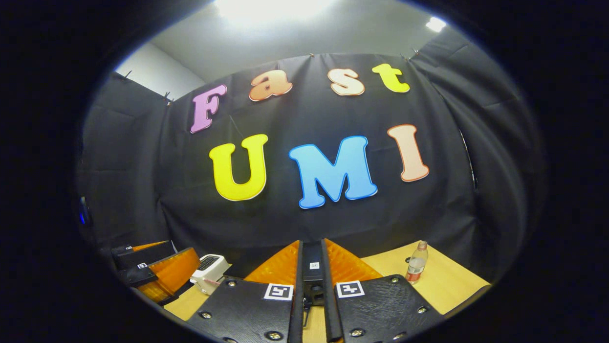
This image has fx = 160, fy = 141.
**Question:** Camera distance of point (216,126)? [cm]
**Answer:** Approximately 72.1 cm.

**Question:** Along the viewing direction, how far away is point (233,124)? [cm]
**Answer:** Looks like 72.0 cm.

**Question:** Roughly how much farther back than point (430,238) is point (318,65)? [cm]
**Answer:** My estimate is 17.6 cm.

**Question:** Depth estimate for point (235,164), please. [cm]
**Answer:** Around 69.5 cm.

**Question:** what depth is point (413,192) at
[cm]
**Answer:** Approximately 62.2 cm.

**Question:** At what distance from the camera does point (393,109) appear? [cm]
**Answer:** Roughly 68.7 cm from the viewpoint.

